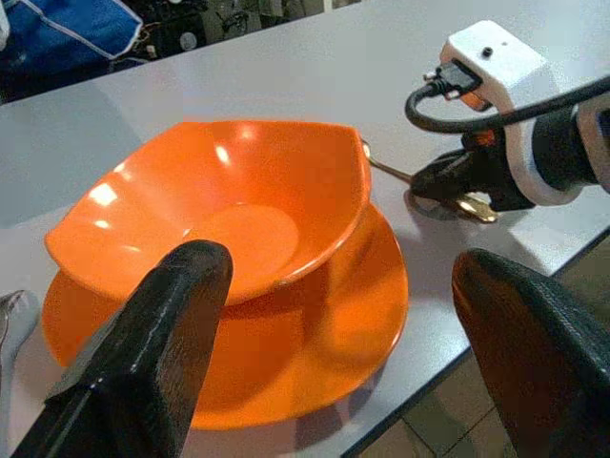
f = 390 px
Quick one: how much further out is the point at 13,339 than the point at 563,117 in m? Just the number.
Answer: 0.032
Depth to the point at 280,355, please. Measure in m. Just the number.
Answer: 0.203
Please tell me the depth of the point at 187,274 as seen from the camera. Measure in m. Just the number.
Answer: 0.076
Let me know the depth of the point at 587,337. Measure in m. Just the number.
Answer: 0.061
